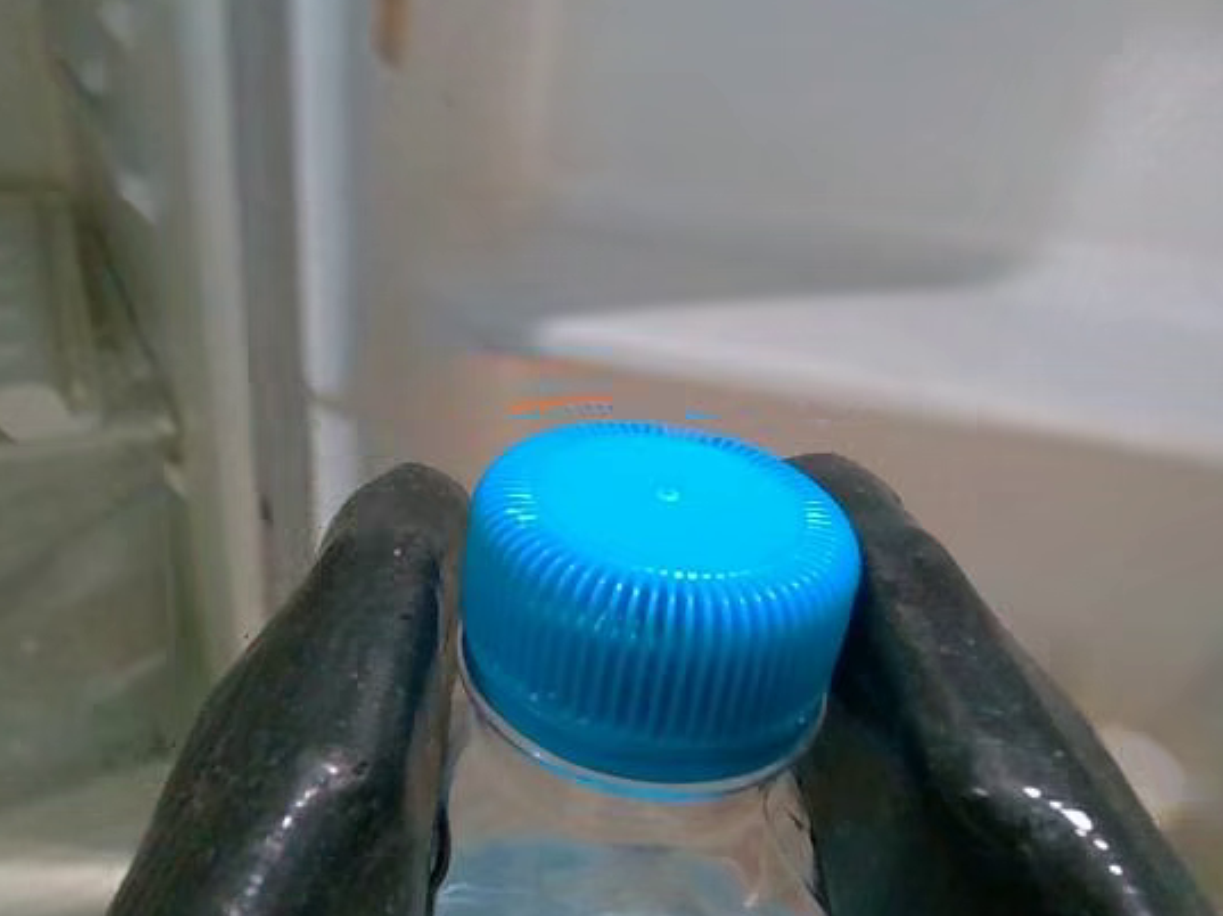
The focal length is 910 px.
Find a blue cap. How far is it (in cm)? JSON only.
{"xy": [663, 575], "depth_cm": 6.3}
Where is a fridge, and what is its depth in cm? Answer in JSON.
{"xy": [217, 215], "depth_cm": 29.0}
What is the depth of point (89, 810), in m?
0.487
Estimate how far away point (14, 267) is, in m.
0.457
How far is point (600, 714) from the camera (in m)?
0.064
